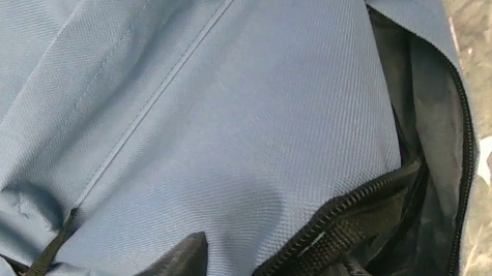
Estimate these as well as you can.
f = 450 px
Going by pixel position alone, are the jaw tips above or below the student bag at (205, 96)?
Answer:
Below
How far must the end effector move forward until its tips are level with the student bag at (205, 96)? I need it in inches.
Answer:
4.0 in
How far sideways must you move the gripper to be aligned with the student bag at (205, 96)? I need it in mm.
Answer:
Left 33 mm
